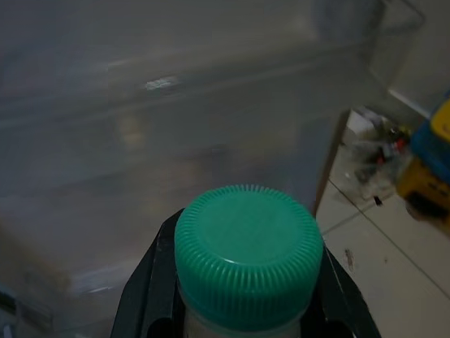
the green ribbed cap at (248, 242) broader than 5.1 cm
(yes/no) no
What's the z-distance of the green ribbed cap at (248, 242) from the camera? 6.4 cm
